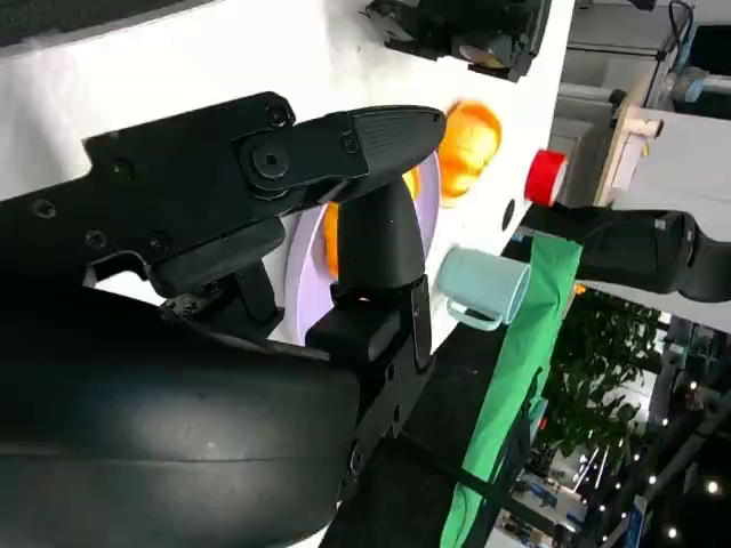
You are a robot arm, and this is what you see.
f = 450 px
depth from camera for the plate at pixel column 298, row 285
268 mm.
I need to know if the mug at pixel column 482, row 285 is closer than 300 mm to the camera. Yes or no?
No.
Not the pixel distance, the real one: how far is the spot at column 433, row 225 from the plate at pixel column 298, row 285?
189 mm.
Depth to the spot at column 513, row 332, please.
1051 mm.
The spot at column 579, row 515 — depth?
4325 mm.
Compare the spot at column 263, row 465 with the spot at column 433, row 225: which one is closer to the camera?
The spot at column 263, row 465.
